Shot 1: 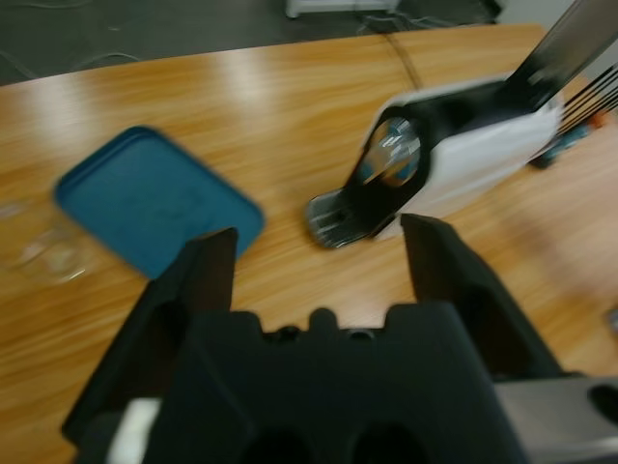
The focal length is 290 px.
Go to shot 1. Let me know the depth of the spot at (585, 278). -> 20.6 in
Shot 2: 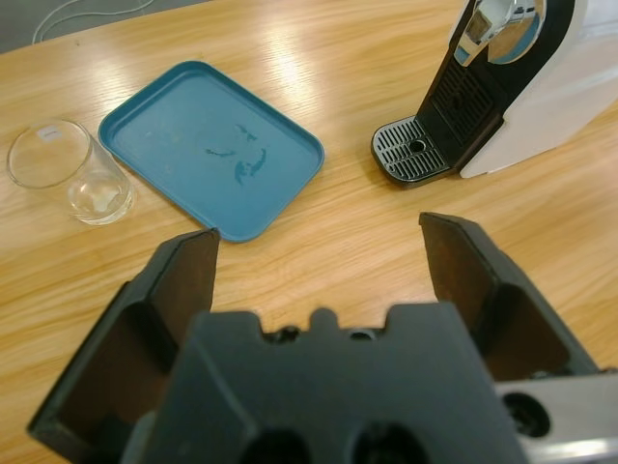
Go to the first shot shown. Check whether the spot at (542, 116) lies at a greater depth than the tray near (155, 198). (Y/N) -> N
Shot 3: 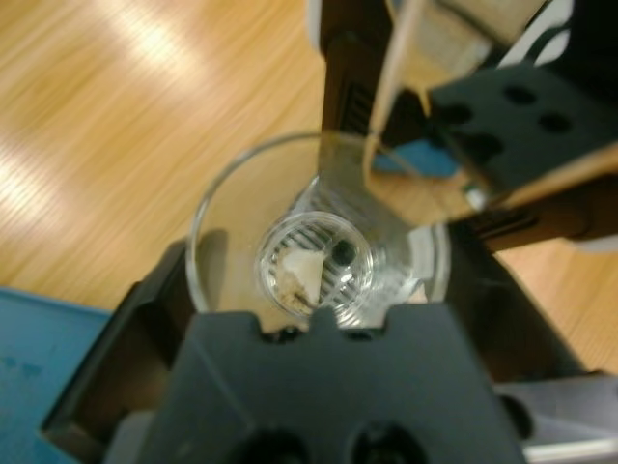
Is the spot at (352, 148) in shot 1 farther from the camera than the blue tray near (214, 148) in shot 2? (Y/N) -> Y
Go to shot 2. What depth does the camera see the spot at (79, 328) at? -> 10.8 in
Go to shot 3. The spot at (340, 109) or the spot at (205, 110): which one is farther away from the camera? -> The spot at (205, 110)
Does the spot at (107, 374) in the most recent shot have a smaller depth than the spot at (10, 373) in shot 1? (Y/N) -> Y
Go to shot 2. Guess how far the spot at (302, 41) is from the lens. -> 16.5 in
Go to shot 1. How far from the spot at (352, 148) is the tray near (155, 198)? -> 12.6 in
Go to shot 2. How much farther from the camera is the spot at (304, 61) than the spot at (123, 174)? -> 4.1 in
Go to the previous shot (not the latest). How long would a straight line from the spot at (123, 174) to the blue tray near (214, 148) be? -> 4.0 in
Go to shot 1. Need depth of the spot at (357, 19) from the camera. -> 69.6 in
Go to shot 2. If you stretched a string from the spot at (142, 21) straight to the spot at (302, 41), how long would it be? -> 9.3 in
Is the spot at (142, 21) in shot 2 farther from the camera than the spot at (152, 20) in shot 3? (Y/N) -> Y
